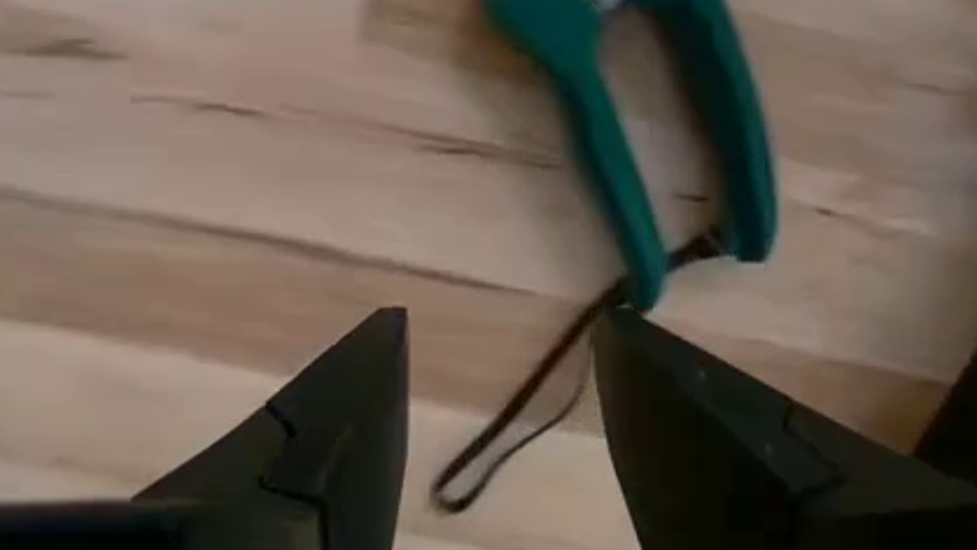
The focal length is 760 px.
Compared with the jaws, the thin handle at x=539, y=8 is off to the right.
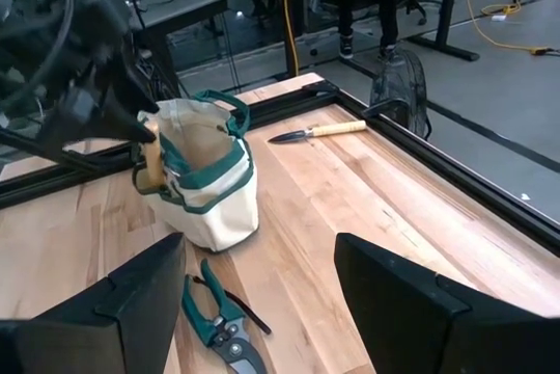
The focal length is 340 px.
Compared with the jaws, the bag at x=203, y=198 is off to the left.
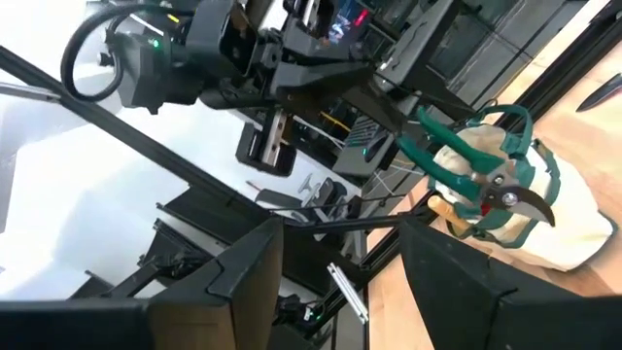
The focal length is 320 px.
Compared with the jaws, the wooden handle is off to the right.
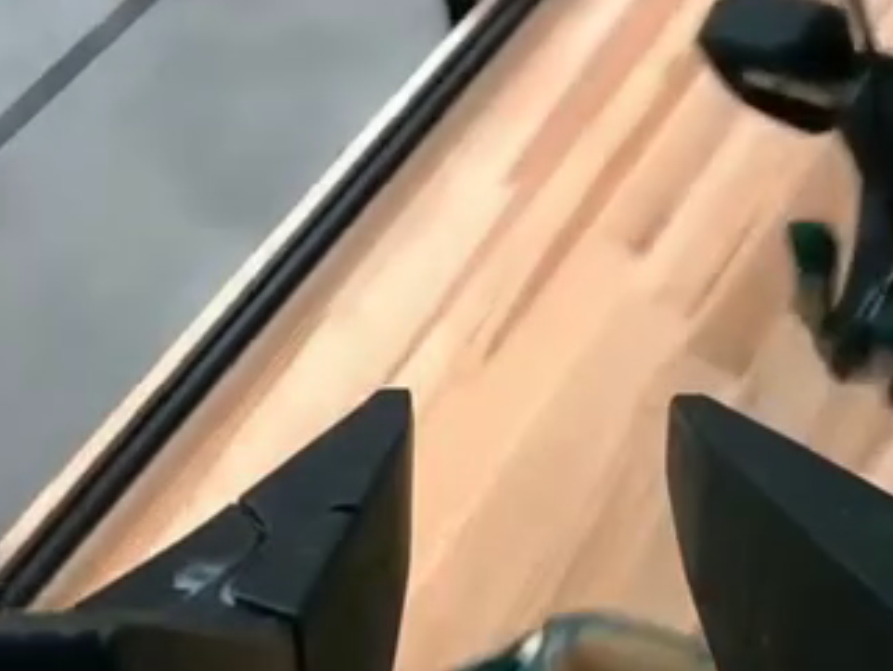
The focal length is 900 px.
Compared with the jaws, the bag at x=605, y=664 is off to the right.
